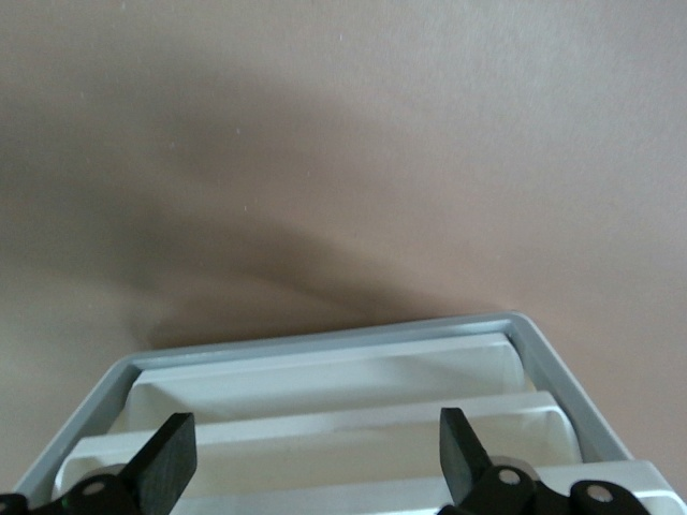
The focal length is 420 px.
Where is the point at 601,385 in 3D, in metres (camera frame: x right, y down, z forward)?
(0.186, 0.090, 0.301)

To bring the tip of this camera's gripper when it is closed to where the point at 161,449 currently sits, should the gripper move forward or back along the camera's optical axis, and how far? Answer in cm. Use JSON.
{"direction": "back", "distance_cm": 4.1}

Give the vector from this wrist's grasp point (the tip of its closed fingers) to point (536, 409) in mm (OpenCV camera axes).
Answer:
(100, 7, 31)

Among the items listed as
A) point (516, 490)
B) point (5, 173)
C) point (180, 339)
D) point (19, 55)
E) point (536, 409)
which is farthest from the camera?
point (180, 339)

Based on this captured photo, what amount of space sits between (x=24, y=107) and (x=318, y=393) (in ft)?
0.780

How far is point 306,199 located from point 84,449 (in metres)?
0.177

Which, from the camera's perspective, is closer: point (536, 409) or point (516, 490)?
point (516, 490)

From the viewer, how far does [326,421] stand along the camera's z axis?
0.682ft

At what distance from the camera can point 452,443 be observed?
0.130 m

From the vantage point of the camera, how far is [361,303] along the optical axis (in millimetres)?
276

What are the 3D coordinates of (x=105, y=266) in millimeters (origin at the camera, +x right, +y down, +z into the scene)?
(-157, 3, 270)

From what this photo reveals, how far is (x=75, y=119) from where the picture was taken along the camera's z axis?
229 millimetres

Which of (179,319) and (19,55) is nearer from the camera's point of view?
(19,55)

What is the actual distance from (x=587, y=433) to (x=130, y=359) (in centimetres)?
27.5

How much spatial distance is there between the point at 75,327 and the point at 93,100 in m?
0.161

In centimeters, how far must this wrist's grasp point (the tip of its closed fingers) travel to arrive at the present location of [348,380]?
10.7

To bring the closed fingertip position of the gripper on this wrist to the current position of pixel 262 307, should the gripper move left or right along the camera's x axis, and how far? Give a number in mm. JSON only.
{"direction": "left", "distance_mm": 46}

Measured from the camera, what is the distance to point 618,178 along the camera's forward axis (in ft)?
0.771

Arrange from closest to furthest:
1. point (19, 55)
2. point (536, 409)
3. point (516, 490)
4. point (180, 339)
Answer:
point (516, 490) < point (536, 409) < point (19, 55) < point (180, 339)

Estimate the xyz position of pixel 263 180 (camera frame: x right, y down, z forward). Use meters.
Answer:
(-0.048, -0.047, 0.242)

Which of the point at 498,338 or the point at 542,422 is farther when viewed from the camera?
the point at 498,338

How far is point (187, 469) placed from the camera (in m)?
0.142

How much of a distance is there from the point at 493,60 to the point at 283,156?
0.121 m

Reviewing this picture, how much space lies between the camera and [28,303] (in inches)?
11.19

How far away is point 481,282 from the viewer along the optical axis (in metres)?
0.267

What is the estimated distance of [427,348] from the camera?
0.264m

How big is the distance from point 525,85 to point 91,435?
0.304 m
